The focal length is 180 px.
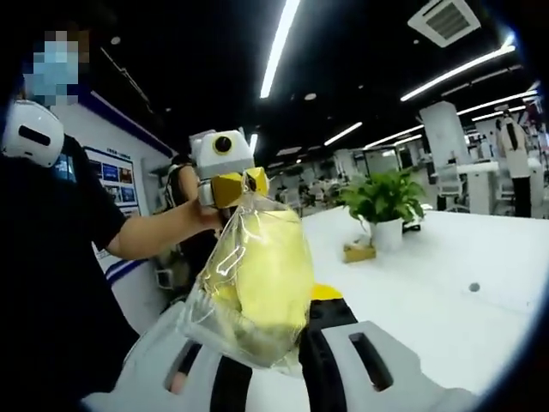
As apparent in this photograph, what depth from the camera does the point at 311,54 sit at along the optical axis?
6.095ft

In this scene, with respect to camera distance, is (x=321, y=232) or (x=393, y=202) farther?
(x=321, y=232)

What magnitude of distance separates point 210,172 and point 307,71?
2926 mm

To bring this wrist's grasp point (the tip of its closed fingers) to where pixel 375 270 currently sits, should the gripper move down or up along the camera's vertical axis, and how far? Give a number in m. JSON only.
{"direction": "down", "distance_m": 0.174}

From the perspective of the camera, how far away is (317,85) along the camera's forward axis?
8.745ft

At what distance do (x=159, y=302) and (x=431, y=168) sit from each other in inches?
248.15

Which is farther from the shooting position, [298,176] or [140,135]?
[298,176]

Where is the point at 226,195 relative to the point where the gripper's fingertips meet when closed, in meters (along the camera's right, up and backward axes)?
(-0.048, 0.061, -0.003)

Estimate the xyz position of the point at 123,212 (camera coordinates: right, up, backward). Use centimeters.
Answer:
(-170.5, -10.6, -150.1)

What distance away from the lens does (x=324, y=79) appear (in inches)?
98.05

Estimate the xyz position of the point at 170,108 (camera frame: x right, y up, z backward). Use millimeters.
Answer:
(-1780, 1585, -2367)

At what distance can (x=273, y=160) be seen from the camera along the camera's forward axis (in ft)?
19.632

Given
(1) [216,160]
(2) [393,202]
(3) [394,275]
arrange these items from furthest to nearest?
(2) [393,202] > (3) [394,275] > (1) [216,160]

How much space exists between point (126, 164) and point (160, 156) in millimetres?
1147

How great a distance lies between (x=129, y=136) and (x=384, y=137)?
604.2cm

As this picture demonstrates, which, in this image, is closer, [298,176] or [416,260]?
[416,260]

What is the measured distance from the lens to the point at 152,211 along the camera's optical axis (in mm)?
2144

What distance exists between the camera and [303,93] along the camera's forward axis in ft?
9.499

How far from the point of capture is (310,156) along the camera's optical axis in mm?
5638

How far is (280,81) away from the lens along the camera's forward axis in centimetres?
246.3

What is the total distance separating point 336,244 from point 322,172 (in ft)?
16.335

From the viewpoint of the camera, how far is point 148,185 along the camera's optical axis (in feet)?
7.163

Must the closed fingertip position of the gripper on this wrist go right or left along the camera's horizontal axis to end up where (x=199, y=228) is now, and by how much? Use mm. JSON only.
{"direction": "left", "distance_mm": 137}

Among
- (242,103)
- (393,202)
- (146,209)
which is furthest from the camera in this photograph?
(242,103)

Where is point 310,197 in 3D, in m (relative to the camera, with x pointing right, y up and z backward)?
(1.109, 0.167, -5.769)

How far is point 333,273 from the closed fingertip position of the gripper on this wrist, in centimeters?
55.2

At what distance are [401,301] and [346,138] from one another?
5617 millimetres
